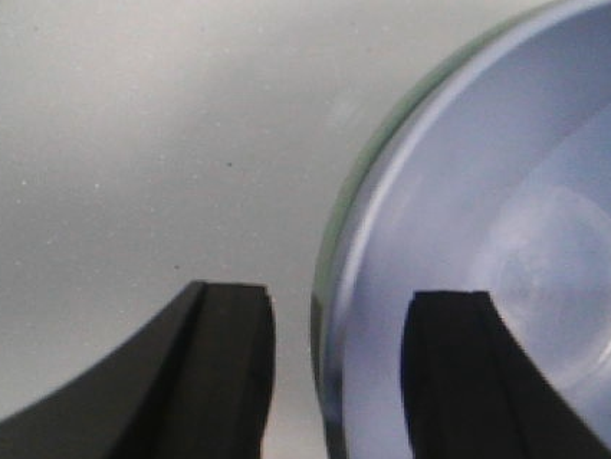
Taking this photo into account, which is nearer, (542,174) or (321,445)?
(542,174)

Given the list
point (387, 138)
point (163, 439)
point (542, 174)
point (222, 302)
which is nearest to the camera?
point (163, 439)

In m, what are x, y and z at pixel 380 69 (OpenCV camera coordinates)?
(0.020, -0.043, 0.187)

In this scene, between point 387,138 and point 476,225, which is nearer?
point 387,138

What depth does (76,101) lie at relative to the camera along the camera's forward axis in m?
0.19

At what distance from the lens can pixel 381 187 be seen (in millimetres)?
114

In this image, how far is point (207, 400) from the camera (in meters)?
0.09

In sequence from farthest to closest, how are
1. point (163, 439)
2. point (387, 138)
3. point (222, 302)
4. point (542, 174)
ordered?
point (542, 174) > point (387, 138) > point (222, 302) > point (163, 439)

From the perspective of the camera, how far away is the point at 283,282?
19.9 centimetres

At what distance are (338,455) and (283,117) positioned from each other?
9.8 cm

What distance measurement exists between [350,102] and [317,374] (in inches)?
3.12

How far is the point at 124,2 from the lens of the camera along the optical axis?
0.603 feet

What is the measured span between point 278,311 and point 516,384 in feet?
0.38

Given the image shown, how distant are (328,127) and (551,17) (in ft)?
0.27

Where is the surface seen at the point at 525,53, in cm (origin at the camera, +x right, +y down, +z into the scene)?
(4.4, -3.5, 13.7)

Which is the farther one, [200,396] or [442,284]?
[442,284]

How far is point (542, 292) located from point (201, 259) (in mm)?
92

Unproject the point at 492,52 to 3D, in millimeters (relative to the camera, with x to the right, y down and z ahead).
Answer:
(31, -29, 114)

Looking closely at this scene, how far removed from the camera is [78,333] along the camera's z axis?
201 millimetres

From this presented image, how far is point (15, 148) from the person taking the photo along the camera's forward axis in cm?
19.1

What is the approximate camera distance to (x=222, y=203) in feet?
0.64

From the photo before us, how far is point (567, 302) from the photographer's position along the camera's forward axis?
0.602 ft

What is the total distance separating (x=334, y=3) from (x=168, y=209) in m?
0.07
